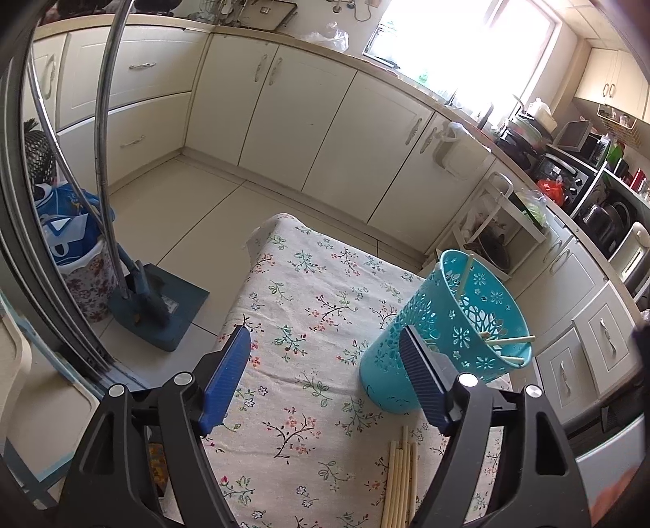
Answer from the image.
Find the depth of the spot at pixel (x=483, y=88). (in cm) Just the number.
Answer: 106.6
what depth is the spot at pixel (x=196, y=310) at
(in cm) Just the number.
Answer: 66.1
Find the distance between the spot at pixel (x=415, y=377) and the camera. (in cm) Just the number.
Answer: 8.9
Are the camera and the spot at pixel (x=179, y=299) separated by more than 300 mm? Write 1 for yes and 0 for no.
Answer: 1
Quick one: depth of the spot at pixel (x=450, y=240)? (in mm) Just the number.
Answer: 1126
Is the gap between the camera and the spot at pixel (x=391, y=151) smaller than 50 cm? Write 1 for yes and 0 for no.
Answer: 0
